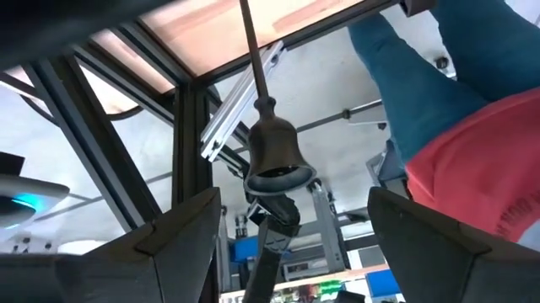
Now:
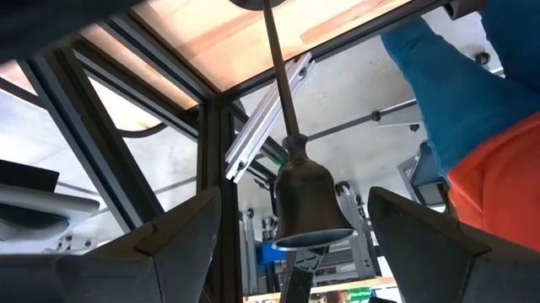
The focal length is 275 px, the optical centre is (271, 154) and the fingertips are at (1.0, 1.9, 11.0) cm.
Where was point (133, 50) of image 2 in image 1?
[114, 30]
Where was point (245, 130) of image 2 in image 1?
[220, 113]
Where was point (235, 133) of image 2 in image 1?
[210, 116]
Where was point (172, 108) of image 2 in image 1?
[148, 91]
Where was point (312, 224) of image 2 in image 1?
[277, 160]
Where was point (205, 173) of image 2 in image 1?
[181, 154]
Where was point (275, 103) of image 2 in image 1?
[248, 88]
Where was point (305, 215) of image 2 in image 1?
[270, 153]
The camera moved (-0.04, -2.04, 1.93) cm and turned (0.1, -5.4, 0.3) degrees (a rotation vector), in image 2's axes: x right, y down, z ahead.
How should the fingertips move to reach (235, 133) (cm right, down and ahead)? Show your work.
In image 1: (210, 116)
Lens distortion: small
Without the rotation = (210, 116) rotated by (-0.1, 5.4, -0.3) degrees = (237, 117)
Parallax in y = 117 - 133 = -16 px
Pixels from centre = 117 - 154 = -37 px
Depth = (focal length * move down - pixels from centre * move ahead) / parallax = (275 * (-2.04) - (-37) * 1.93) / (-16) = (-561 - (-71.41)) / (-16) = -489.59 / (-16) = 30.6 cm
Right of the camera = (x - centre x) * depth / focal length = (235 - 271) * 30.6 / 275 = -4.0 cm
Down from the camera = (y - centre y) * depth / focal length = (133 - 154) * 30.6 / 275 = -2.3 cm
Offset = (right, down, depth) - fingertips = (-4.0, -2.3, 30.6) - (1.0, 1.9, 11.0) = (-5.0, -4.2, 19.6) cm
Between the fingers? no
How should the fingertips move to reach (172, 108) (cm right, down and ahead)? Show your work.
In image 1: (148, 91)
Lens distortion: small
Without the rotation = (148, 91) rotated by (-0.1, 5.4, -0.3) degrees = (178, 94)
Parallax in y = 94 - 108 = -14 px
Pixels from centre = 94 - 154 = -60 px
Depth = (focal length * move down - pixels from centre * move ahead) / parallax = (275 * (-2.04) - (-60) * 1.93) / (-14) = (-561 - (-115.8)) / (-14) = -445.2 / (-14) = 31.8 cm
Right of the camera = (x - centre x) * depth / focal length = (172 - 271) * 31.8 / 275 = -11.4 cm
Down from the camera = (y - centre y) * depth / focal length = (108 - 154) * 31.8 / 275 = -5.3 cm
Offset = (right, down, depth) - fingertips = (-11.4, -5.3, 31.8) - (1.0, 1.9, 11.0) = (-12.4, -7.2, 20.8) cm
Between the fingers? no
